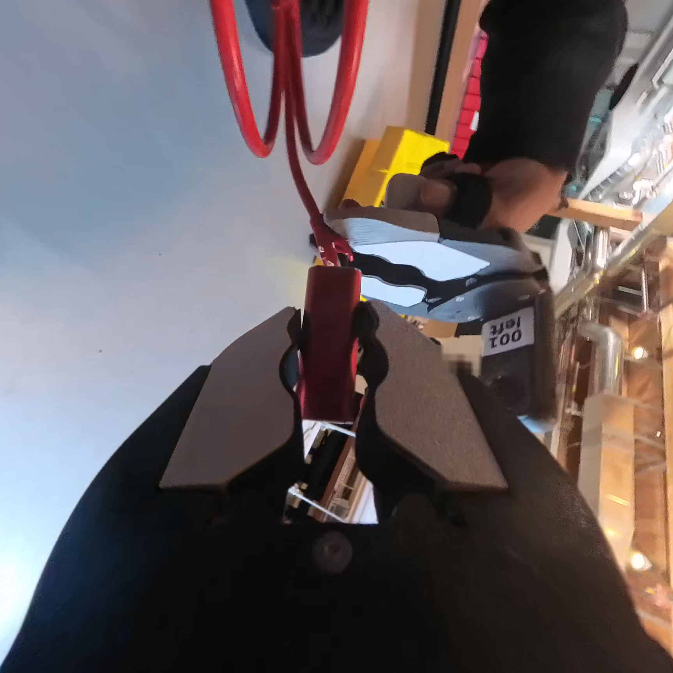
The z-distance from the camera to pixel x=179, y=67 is 151 millimeters.
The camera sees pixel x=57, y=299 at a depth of 138 millimeters.
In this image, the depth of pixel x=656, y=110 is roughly 4284 millimeters.
